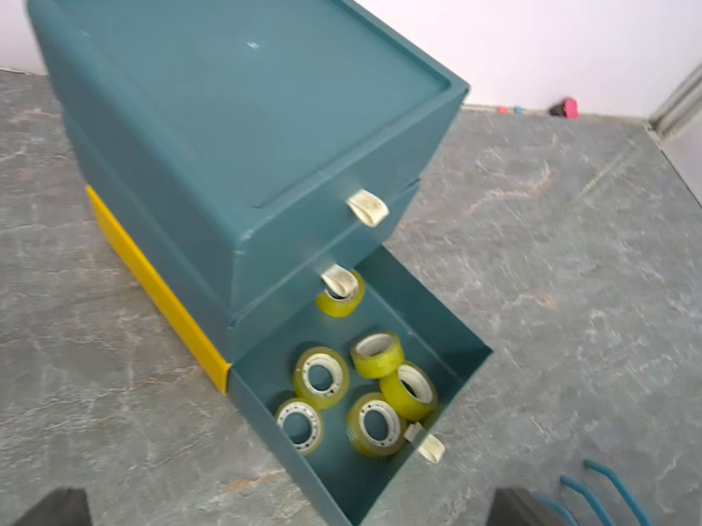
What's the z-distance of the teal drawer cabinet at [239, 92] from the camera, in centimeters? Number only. 22.5
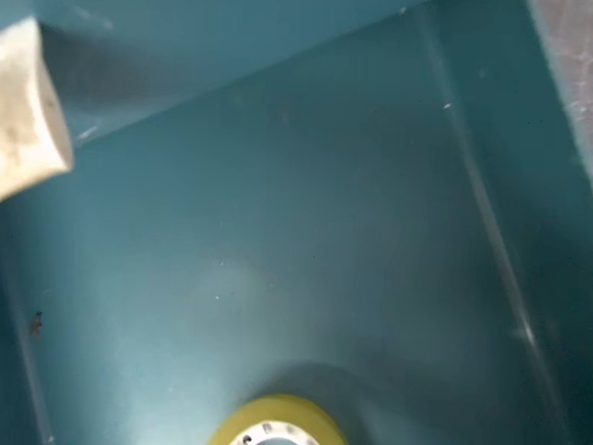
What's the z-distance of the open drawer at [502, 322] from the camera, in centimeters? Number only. 16.4
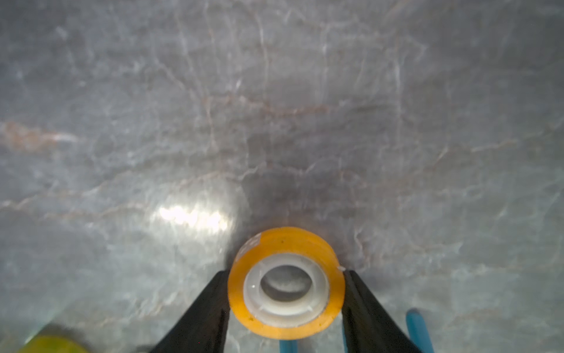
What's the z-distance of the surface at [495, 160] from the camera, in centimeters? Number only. 8.2
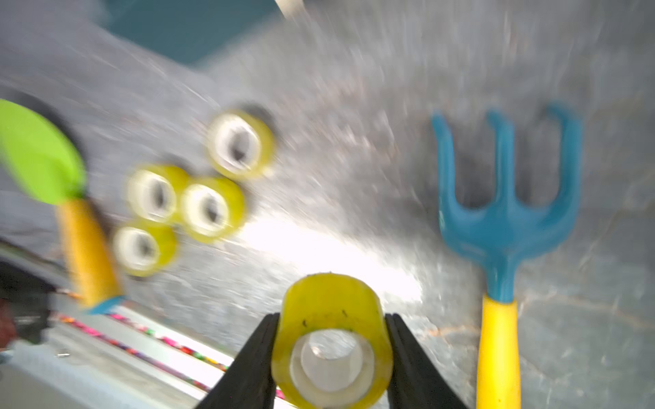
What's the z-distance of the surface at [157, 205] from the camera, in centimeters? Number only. 19.7
